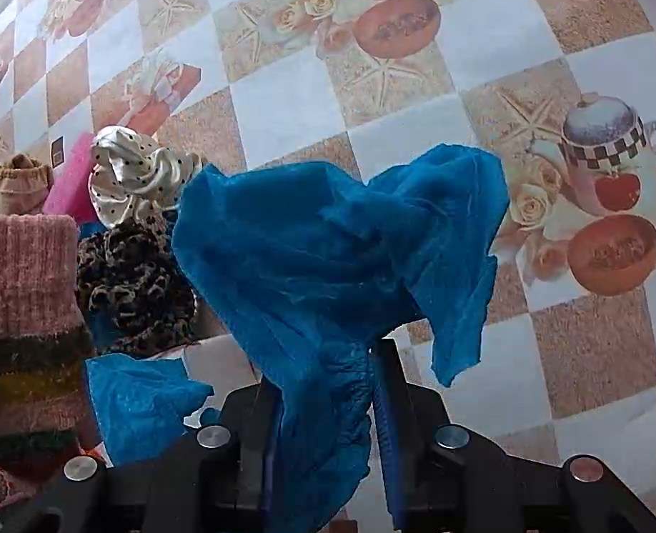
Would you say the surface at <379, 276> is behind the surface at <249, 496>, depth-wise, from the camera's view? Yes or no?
Yes
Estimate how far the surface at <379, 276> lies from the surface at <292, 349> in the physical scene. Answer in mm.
25 mm
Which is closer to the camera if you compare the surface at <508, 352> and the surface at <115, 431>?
The surface at <115, 431>
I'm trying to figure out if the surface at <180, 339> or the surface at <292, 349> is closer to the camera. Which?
The surface at <292, 349>
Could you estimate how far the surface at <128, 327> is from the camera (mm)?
226 mm
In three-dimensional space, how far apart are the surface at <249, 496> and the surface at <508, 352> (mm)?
182 mm
